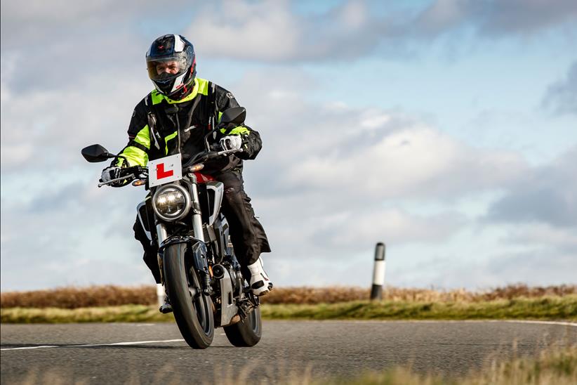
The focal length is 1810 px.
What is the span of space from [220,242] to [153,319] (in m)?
18.0

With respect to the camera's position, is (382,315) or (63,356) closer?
(63,356)

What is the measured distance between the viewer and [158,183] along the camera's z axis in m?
14.0

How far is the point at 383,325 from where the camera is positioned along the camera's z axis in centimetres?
2245

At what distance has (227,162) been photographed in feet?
50.3

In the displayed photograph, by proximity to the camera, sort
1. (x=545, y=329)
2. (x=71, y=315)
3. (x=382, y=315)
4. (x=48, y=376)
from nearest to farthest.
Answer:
(x=48, y=376) < (x=545, y=329) < (x=382, y=315) < (x=71, y=315)

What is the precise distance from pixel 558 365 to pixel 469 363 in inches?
77.4

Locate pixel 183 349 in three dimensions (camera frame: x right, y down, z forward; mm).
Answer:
(-886, 1324, 15250)

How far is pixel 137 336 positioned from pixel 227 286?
583 cm

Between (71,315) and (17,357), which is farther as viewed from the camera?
(71,315)

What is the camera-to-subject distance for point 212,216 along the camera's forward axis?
1441 centimetres

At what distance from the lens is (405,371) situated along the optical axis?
10758 mm

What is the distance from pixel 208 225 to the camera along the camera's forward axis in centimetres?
1448

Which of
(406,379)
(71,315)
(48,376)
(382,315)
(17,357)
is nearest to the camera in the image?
(406,379)

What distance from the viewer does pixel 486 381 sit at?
10.3m

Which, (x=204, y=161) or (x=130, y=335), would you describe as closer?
(x=204, y=161)

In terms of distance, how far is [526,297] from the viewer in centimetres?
3103

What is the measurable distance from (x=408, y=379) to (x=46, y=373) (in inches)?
135

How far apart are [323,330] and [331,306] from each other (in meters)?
10.4

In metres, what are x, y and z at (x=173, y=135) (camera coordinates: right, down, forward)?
(-0.99, -0.49, 15.55)

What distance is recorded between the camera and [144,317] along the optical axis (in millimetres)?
32969

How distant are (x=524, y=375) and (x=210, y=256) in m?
4.88

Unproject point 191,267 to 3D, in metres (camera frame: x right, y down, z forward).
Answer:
(-0.74, 0.57, 13.84)
